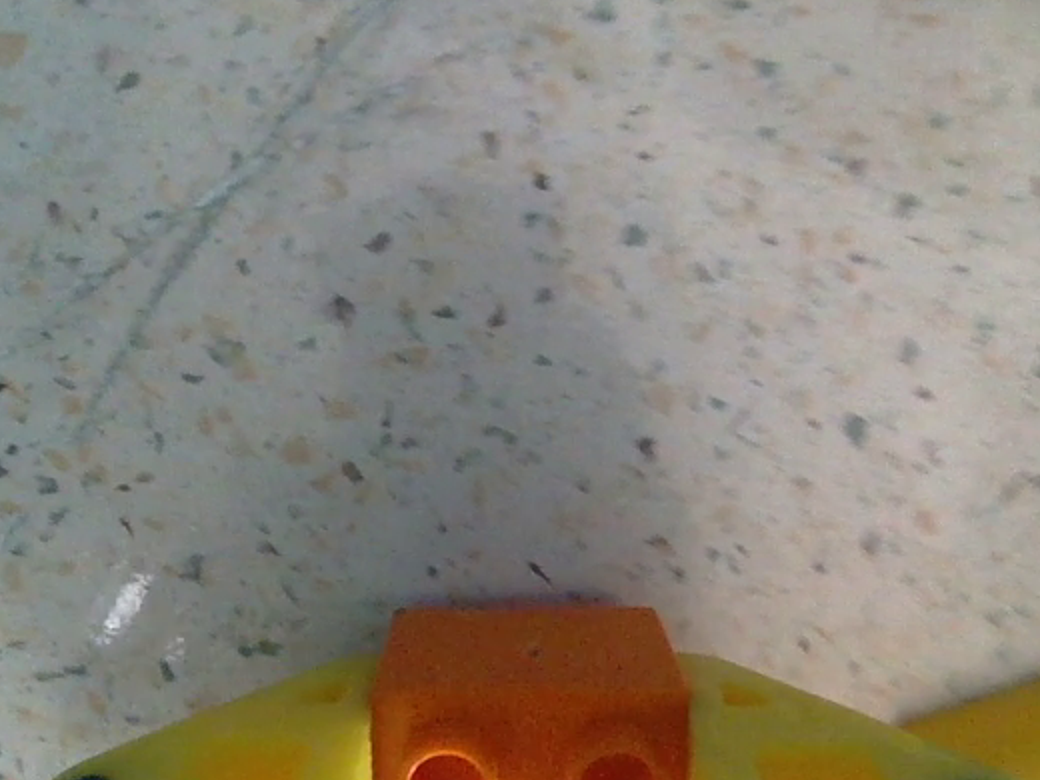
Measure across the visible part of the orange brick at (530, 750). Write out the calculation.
Actual size ≈ 2.8 cm
Endpoints: (375, 750), (689, 750)
Size in pixels = 689 − 375 = 314 px
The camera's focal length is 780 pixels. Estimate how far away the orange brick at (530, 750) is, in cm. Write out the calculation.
Depth = focal length × actual size / size in pixels = 780 × 2.8 / 314 = 7.0 cm
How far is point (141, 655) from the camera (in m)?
0.10
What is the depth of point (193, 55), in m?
0.09
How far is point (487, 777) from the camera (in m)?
0.07
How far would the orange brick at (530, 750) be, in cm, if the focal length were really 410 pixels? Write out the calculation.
Depth = focal length × actual size / size in pixels = 410 × 2.8 / 314 = 3.7 cm
